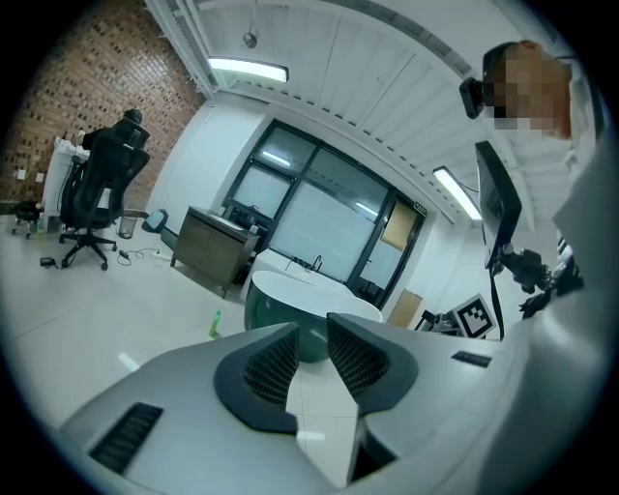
Find the distance between the spot at (277, 148) and the camera. [m] Format: JSON
Answer: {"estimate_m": 2.19}
How far are the spot at (333, 189) and the spot at (316, 271) from each other (m)? Format: JSON
Answer: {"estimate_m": 1.40}
Give me the depth of the spot at (316, 271). [m] Format: JSON
Answer: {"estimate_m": 2.34}
is the camera less than 4 m away from the spot at (357, 161)
Format: JSON
Answer: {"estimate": true}
Need depth of the spot at (372, 238) from the camera. [m] Format: JSON
Answer: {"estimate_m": 2.46}
